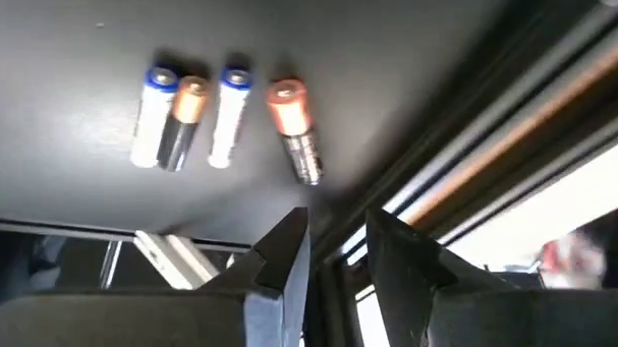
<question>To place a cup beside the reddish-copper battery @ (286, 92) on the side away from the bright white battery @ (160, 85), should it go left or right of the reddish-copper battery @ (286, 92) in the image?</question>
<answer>Right</answer>
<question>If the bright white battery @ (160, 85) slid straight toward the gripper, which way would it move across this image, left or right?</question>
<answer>Right</answer>
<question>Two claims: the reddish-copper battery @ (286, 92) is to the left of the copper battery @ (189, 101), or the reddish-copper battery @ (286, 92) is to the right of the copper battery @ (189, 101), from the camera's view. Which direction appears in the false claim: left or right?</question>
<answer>Left</answer>
